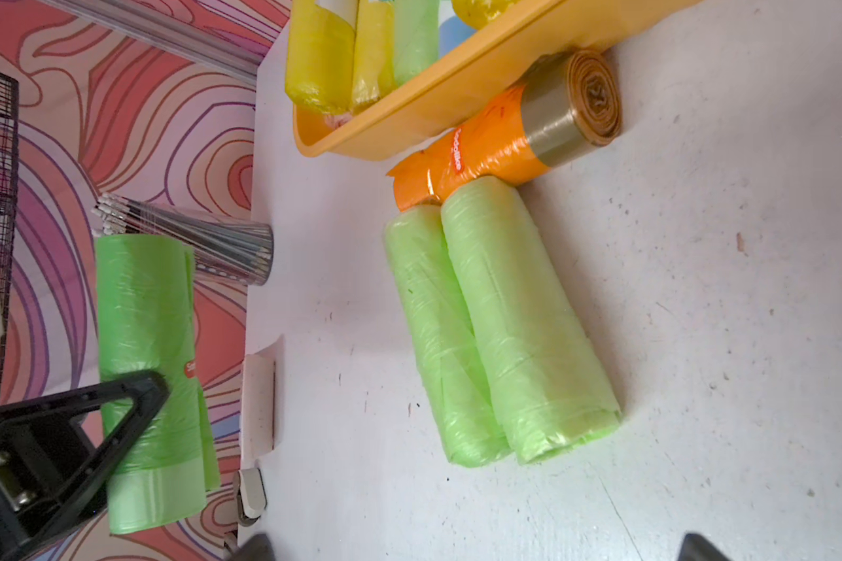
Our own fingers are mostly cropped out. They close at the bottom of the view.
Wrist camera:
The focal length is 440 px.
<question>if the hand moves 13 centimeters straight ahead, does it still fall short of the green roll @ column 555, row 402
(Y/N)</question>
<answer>N</answer>
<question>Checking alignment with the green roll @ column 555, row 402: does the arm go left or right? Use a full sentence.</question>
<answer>From the hand's current position, the green roll @ column 555, row 402 is to the right.</answer>
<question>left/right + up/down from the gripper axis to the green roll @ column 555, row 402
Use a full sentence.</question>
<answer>The sideways and vertical offset from the gripper's axis to the green roll @ column 555, row 402 is 3.4 centimeters to the right and 3.2 centimeters down.</answer>
